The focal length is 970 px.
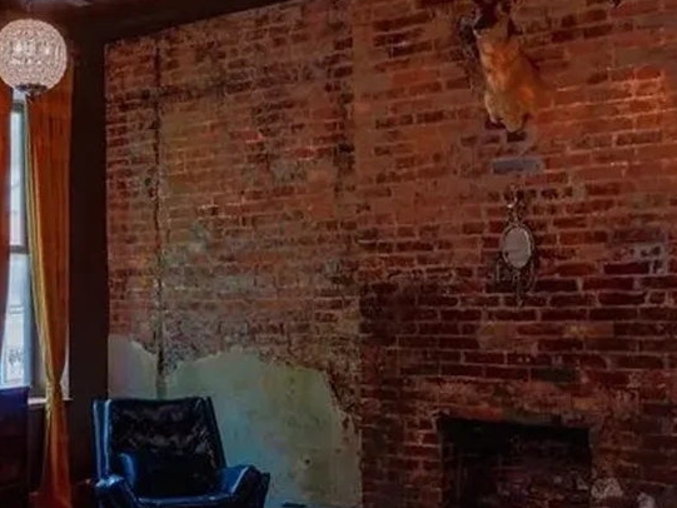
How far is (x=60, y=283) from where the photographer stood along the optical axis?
5856 mm

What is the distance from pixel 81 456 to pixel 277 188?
2.15m

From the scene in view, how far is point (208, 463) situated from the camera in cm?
509

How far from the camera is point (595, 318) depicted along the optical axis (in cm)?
450

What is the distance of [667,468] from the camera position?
4.33 m

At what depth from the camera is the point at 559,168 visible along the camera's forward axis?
15.1 feet

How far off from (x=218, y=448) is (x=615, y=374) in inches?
80.4

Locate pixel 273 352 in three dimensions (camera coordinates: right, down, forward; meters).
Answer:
(-0.39, 0.57, 5.63)

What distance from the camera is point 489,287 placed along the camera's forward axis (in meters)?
4.74

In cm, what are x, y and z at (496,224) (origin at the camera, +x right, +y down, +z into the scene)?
(72, -13, 475)

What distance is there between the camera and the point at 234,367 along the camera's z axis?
5.75m

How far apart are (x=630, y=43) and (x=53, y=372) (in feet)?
11.9

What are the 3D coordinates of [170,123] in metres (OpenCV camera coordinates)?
(-1.05, -0.81, 5.99)

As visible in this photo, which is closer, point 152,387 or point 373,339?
point 373,339

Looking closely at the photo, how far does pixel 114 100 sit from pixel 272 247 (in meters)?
1.55

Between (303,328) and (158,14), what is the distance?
2.09 m

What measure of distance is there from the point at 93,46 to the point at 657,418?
4.03m

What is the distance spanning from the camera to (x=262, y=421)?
5659 mm

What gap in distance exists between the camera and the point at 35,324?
5817 millimetres
